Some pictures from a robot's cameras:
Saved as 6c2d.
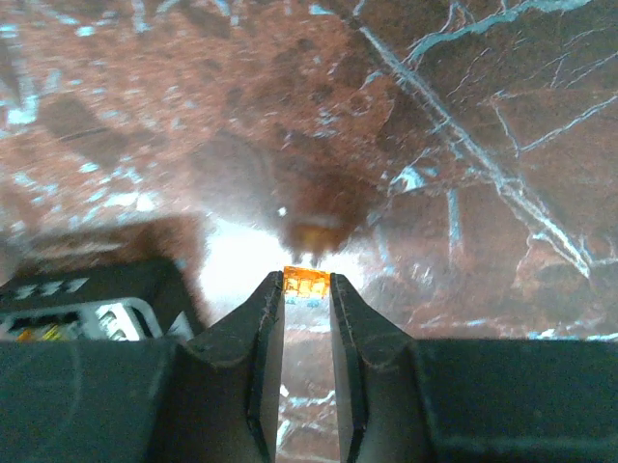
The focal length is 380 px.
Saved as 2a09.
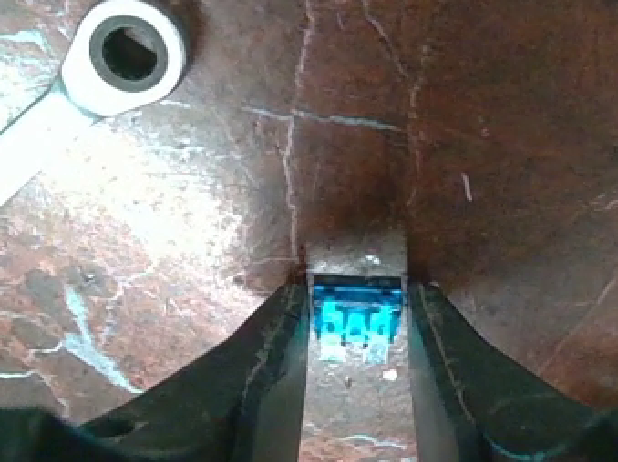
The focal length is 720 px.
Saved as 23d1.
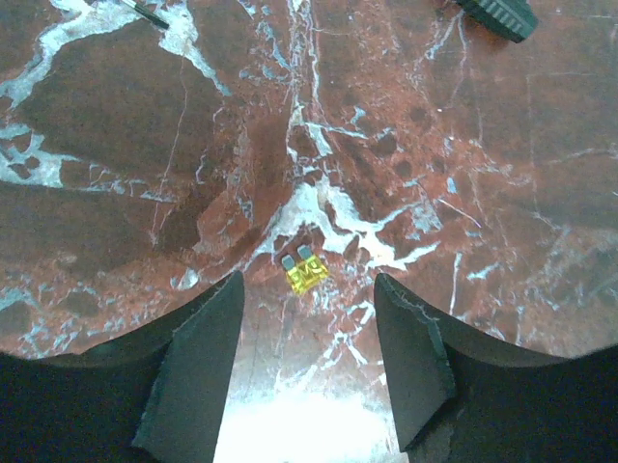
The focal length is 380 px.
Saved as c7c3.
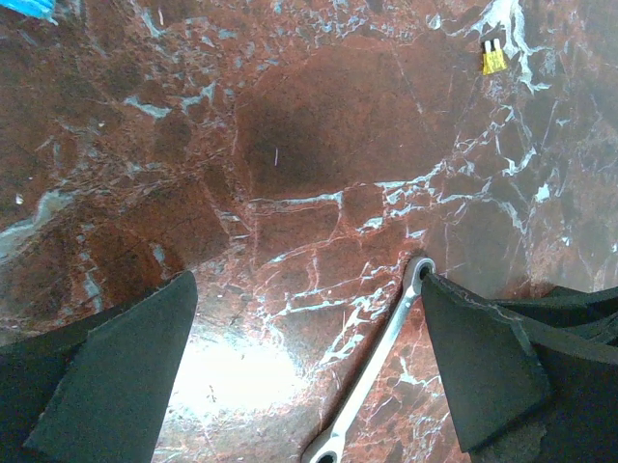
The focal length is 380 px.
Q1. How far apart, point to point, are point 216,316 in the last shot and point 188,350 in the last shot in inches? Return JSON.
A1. {"value_in": 0.7}

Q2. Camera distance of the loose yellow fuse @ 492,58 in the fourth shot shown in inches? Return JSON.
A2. {"value_in": 9.0}

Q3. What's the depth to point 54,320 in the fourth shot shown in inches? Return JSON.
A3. {"value_in": 5.2}

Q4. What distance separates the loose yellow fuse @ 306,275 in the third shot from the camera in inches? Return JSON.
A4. {"value_in": 7.2}

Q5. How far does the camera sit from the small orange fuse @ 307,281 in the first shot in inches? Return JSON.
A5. {"value_in": 5.5}

